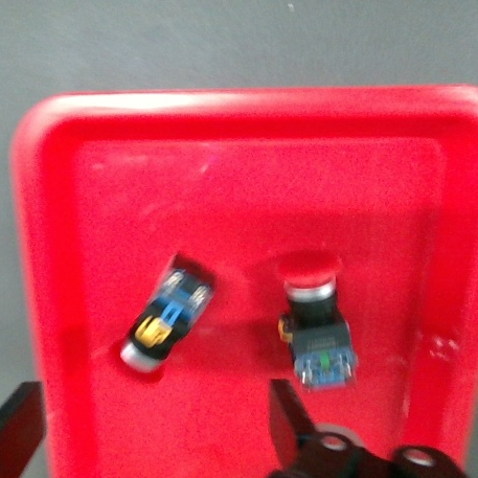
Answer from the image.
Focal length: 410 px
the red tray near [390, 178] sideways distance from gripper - Right by 13.1 cm
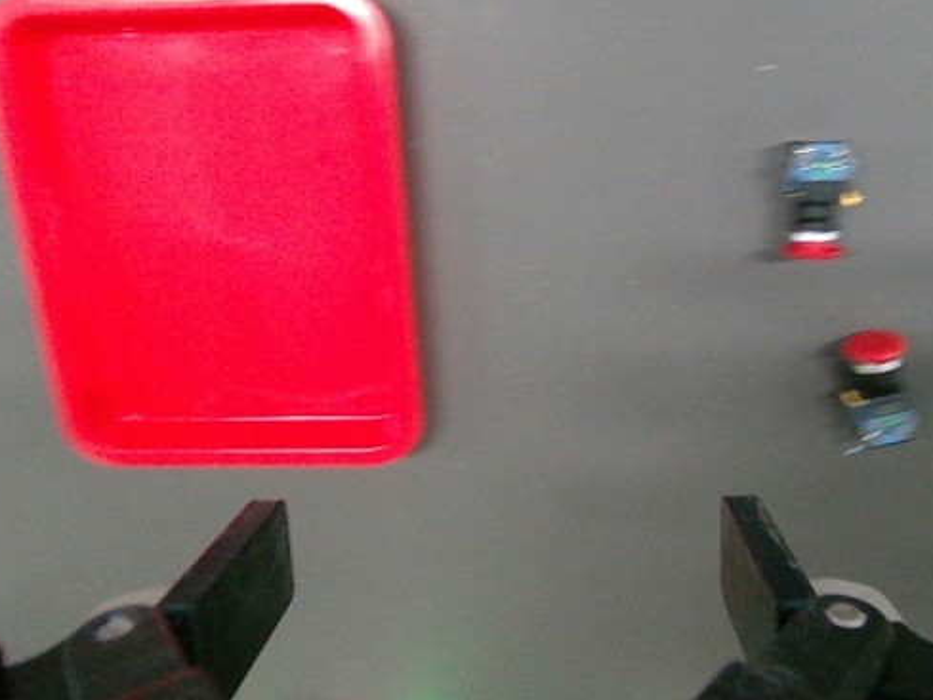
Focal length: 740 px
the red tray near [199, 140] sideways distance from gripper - Left by 23.7 cm
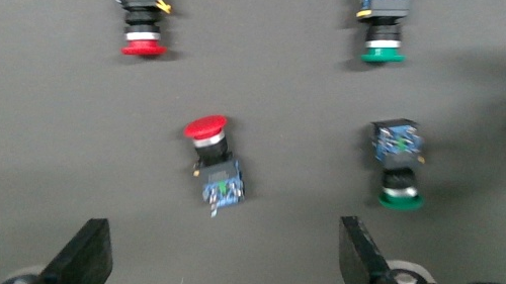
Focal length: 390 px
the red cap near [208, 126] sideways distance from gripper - Left by 2.6 cm
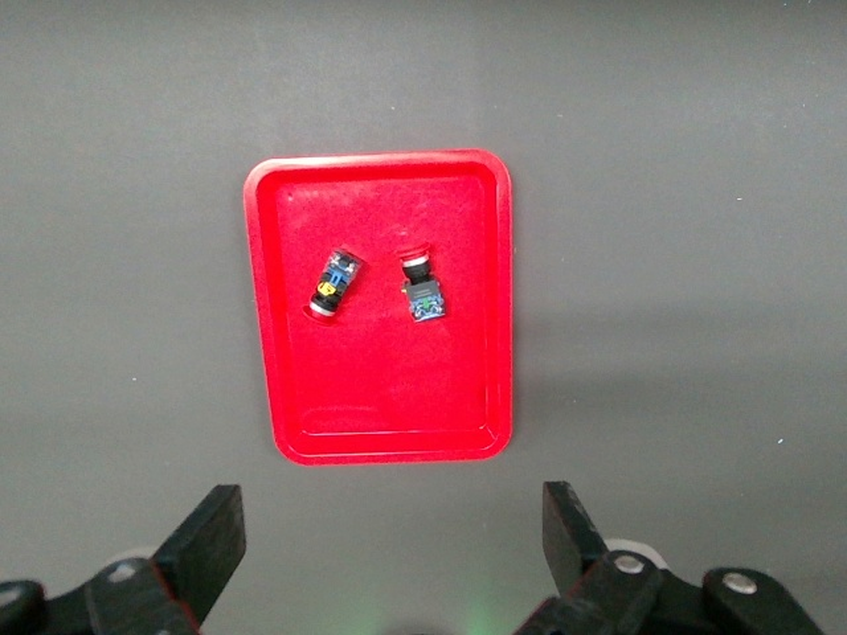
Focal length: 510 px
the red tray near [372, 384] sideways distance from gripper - Left by 5.3 cm
